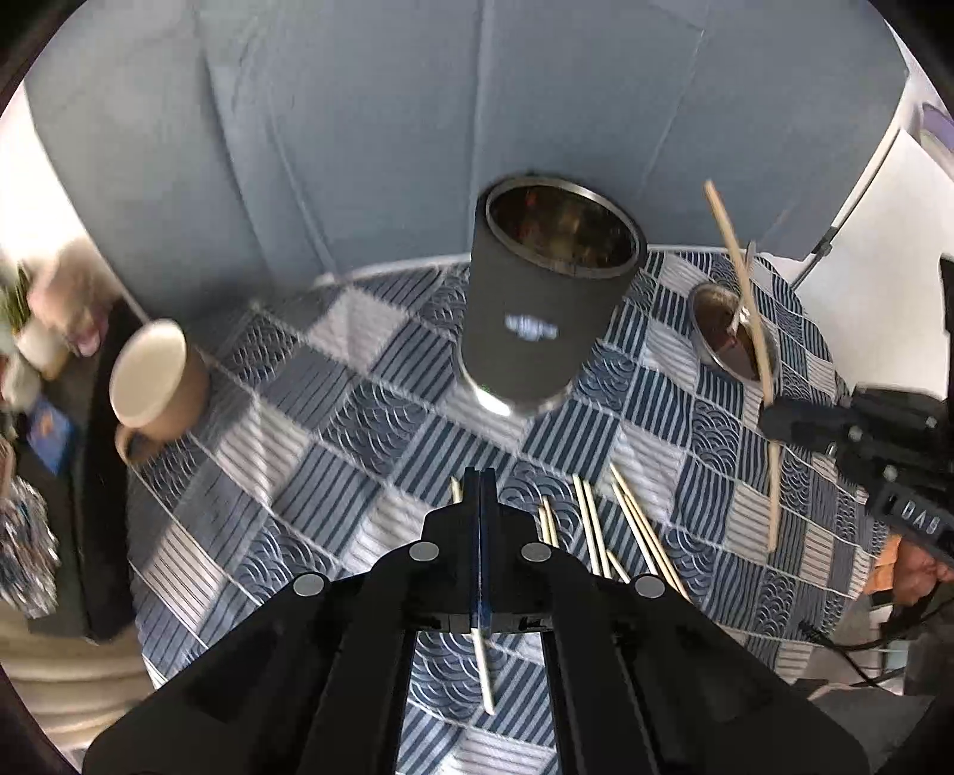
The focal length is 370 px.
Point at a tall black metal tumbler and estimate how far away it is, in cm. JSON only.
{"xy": [540, 316], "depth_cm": 21.6}
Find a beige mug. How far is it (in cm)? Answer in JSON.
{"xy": [158, 379], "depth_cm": 24.4}
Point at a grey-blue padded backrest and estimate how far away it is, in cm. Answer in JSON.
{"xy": [418, 132], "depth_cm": 23.8}
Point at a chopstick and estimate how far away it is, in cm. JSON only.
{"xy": [485, 668], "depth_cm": 22.2}
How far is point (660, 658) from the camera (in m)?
0.048
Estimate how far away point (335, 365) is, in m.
0.320
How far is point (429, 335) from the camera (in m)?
0.342
